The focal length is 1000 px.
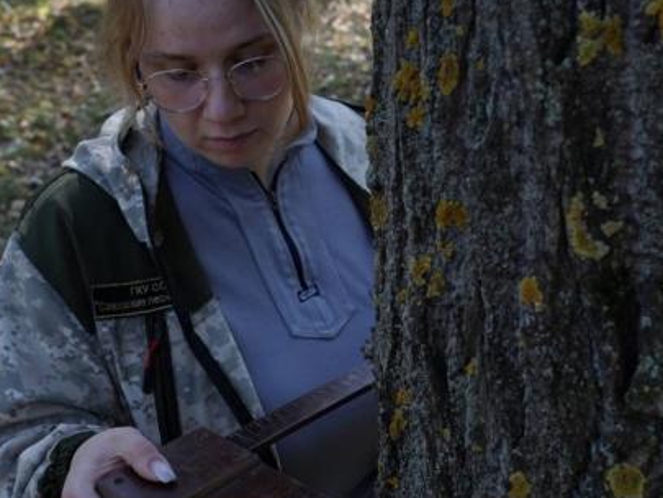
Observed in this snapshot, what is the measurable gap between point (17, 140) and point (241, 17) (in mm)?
6377

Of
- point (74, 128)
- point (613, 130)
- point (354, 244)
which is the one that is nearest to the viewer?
point (613, 130)

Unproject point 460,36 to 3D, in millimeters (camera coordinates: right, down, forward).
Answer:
(138, -226, 1065)

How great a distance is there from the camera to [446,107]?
3.60 ft

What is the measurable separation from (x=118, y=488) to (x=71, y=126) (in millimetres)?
7219

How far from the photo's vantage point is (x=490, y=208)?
1.09 m

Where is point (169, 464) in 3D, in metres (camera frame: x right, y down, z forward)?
(-0.21, 0.28, 1.33)

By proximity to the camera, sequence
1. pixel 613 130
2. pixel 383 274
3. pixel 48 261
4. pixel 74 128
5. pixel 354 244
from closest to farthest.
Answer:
pixel 613 130 < pixel 383 274 < pixel 48 261 < pixel 354 244 < pixel 74 128

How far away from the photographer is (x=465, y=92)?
1.08m

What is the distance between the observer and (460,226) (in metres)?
1.13

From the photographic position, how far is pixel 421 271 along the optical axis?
47.3 inches

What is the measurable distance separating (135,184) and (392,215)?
78 centimetres

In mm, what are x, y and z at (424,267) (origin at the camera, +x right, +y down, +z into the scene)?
(112, 23, 1196)

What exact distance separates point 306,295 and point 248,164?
0.30 metres

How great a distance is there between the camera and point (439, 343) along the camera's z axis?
1203 millimetres

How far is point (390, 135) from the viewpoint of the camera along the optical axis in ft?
3.99

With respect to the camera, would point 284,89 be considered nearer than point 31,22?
Yes

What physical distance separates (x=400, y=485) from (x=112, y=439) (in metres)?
0.45

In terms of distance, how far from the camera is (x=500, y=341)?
112 cm

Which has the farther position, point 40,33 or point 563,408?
point 40,33

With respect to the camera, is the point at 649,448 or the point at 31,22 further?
the point at 31,22

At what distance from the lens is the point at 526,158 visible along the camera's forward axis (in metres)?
1.03

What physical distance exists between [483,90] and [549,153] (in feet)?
0.34
